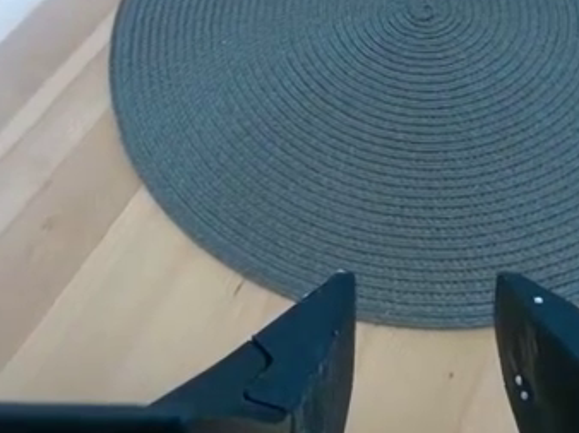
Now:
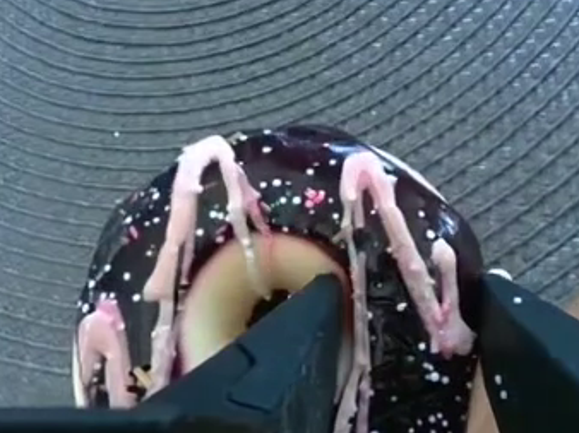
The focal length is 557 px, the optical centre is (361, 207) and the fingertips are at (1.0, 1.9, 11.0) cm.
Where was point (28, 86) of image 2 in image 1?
[288, 112]
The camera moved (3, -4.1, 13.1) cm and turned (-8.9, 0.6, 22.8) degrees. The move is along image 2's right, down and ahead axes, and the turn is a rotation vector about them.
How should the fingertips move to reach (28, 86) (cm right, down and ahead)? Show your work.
In image 1: (288, 112)
Lens distortion: small
Without the rotation = (288, 112) rotated by (8.9, -0.6, -22.8) degrees = (230, 61)
Shift in x = 230 - 28 = 202 px
Pixels from centre = 230 - 361 = -131 px
Depth = (focal length · move right - pixels from centre · move ahead) / shift = (557 · 3 - (-131) · 13.1) / 202 = (1671 - (-1716.1)) / 202 = 3387.1 / 202 = 16.8 cm
Right of the camera ≈ -10.2 cm
Down from the camera ≈ -3.7 cm
From the fingertips = (right, down, depth) - fingertips = (-10.2, -3.7, 16.8) - (1.0, 1.9, 11.0) = (-11.2, -5.6, 5.8) cm
Would the fingertips close on that exact spot? no
